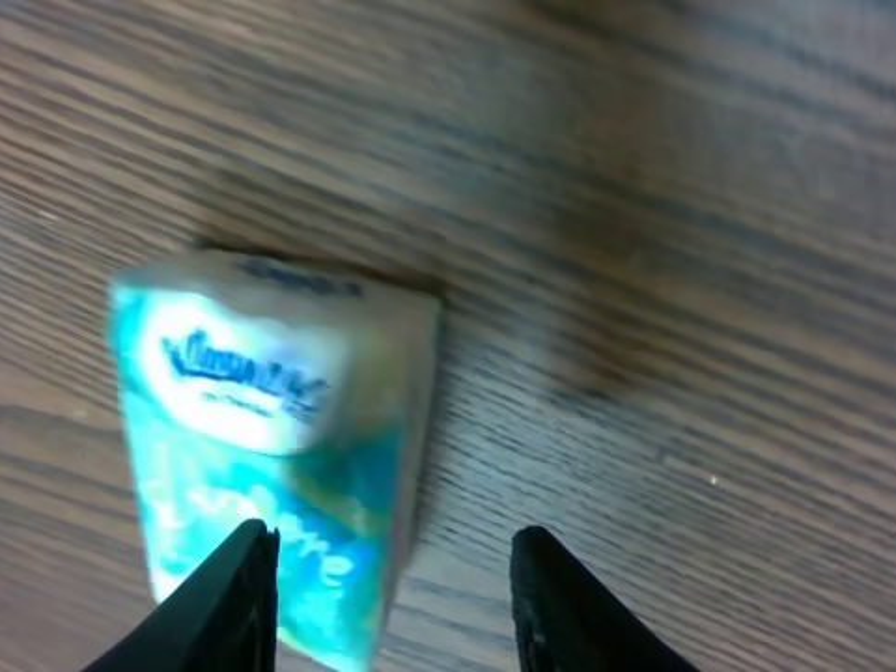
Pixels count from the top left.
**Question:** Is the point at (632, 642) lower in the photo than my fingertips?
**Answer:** Yes.

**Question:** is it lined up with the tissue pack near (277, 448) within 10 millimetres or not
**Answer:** No.

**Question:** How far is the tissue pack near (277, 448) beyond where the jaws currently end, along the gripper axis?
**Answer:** 1.0 centimetres.

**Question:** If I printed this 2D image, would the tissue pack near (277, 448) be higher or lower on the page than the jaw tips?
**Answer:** Higher.

